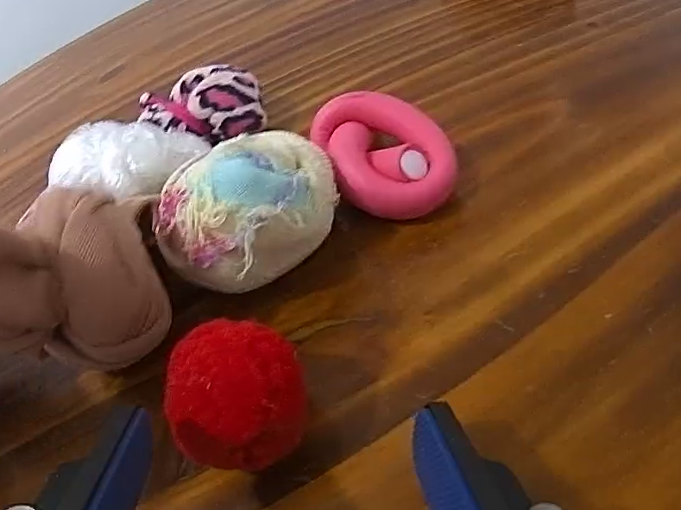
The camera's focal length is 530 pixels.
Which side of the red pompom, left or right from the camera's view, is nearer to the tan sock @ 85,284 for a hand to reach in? left
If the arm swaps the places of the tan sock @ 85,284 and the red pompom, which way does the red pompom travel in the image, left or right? left
